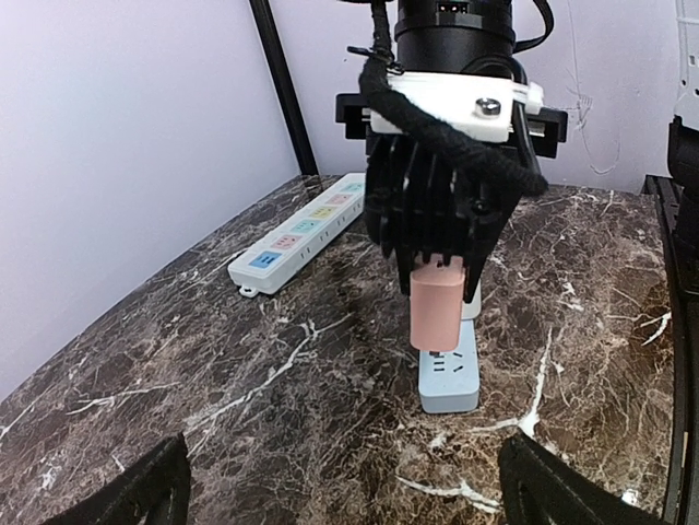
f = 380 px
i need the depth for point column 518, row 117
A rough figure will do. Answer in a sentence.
It's about 90 millimeters away.
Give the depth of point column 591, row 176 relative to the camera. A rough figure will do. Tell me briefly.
Close to 528 millimeters.
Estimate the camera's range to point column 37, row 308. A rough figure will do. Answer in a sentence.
It's 451 millimeters away.
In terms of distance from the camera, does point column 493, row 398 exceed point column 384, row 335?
No.
